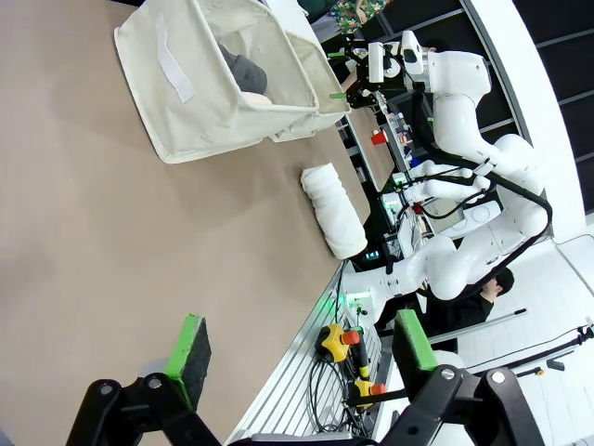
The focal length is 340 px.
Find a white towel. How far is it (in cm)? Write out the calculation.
Pixel: (337, 216)
Edge pixels: (314, 167), (354, 255)
Apparent size = sqrt((354 - 314)^2 + (255 - 167)^2) = 97 px
Physical size: about 20.9 cm
Depth = focal length * physical size / apparent size = 340 * 20.9 / 97 = 73.3 cm
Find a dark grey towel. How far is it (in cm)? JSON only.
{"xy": [251, 78], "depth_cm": 52.3}
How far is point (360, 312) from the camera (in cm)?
107.6
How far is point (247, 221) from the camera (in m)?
0.509
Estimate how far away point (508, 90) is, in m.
3.363
